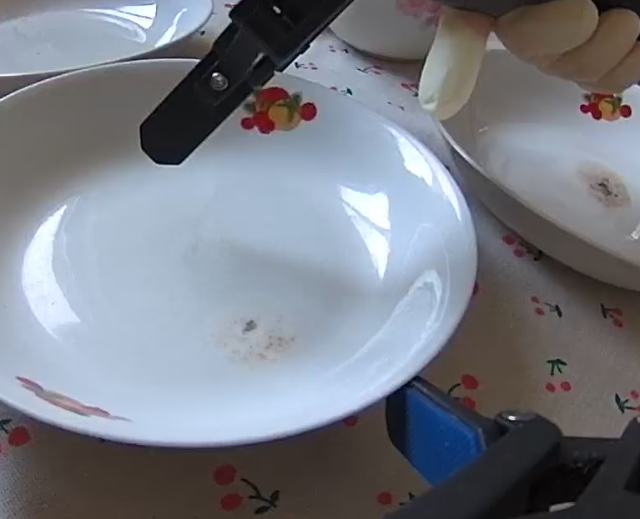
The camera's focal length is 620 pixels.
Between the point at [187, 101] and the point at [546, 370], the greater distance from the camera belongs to the point at [546, 370].
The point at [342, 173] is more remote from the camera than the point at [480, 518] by 15.7 cm.
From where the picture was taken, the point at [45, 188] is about 20.1 cm away.
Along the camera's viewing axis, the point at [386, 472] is 16.1 cm out.
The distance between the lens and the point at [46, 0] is 34.4 cm.
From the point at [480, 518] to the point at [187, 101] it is 13.8 cm.
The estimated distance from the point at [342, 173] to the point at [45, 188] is 10.8 cm.
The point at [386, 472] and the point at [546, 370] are 7.0 cm apart.
